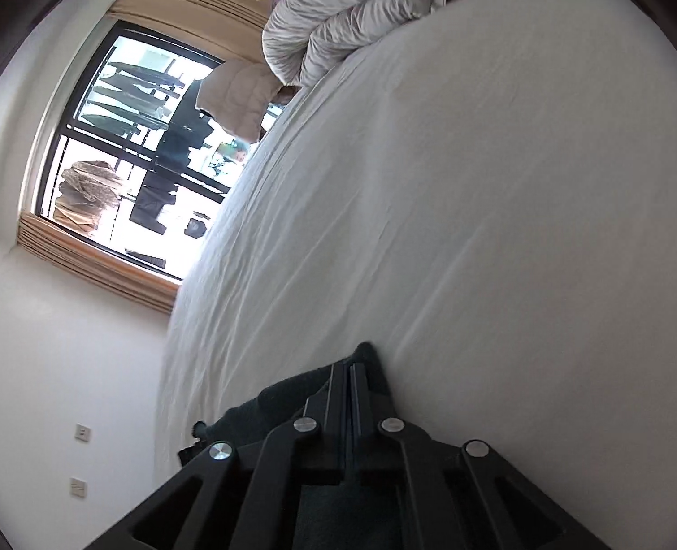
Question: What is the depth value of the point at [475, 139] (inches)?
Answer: around 5in

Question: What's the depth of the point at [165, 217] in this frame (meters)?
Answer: around 2.95m

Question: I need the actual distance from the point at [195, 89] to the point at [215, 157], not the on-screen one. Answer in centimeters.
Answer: around 85cm

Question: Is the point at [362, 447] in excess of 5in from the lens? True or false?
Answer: false

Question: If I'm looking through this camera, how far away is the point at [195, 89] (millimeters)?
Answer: around 2126mm

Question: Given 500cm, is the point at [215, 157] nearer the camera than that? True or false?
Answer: true

